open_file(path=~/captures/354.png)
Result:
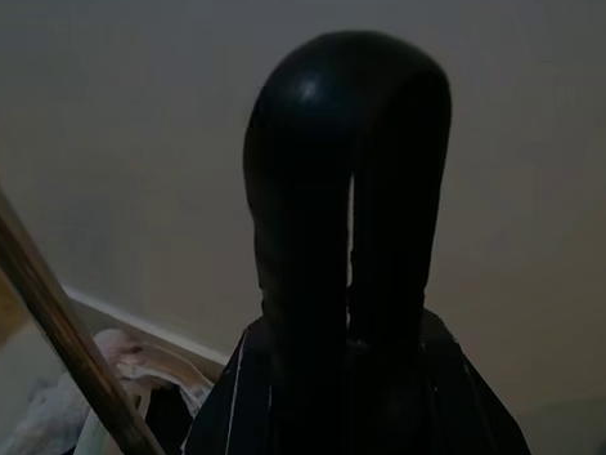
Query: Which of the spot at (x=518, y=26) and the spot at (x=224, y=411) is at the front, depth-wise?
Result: spot at (x=224, y=411)
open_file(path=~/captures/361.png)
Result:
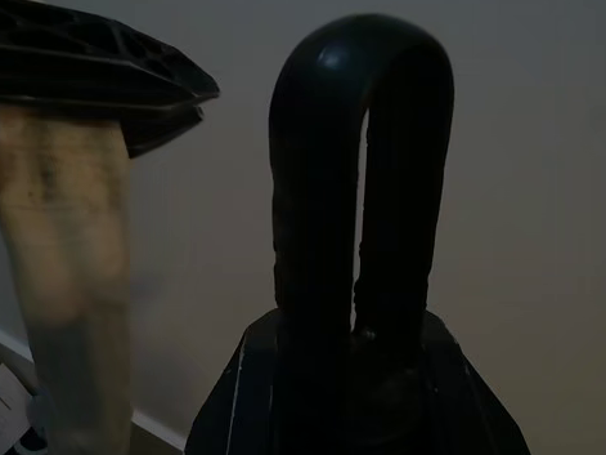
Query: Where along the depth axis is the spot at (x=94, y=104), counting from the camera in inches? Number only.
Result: 5
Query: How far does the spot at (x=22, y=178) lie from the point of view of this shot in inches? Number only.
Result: 4
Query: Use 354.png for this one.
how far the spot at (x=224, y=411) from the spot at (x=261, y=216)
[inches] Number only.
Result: 1
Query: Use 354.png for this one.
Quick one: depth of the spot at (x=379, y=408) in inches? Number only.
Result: 3
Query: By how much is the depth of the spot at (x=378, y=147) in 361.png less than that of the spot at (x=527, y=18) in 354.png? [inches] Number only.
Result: 11
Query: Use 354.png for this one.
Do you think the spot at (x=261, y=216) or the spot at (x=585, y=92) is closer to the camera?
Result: spot at (x=261, y=216)
